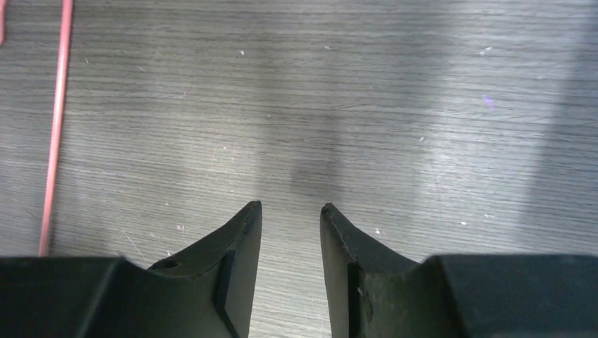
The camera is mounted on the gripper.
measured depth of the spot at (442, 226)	16 centimeters
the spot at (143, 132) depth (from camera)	18 centimeters
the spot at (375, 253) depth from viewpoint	9 centimeters
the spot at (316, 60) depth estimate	15 centimeters
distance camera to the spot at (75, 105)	19 centimeters
